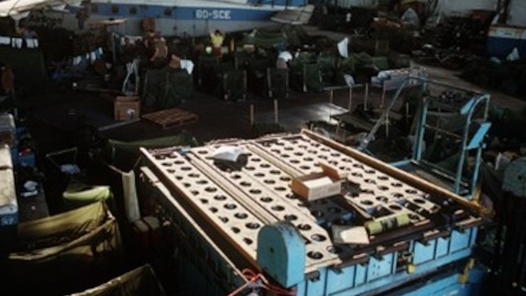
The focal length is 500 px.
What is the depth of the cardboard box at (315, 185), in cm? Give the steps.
Opposite edges: (292, 191), (340, 181)
Actual span: about 34.1 cm
Span in pixels = sqrt((340 - 292)^2 + (191 - 181)^2) = 49 px
Distance = focal length * actual span / span in pixels = 500 * 34.1 / 49 = 348.0 cm
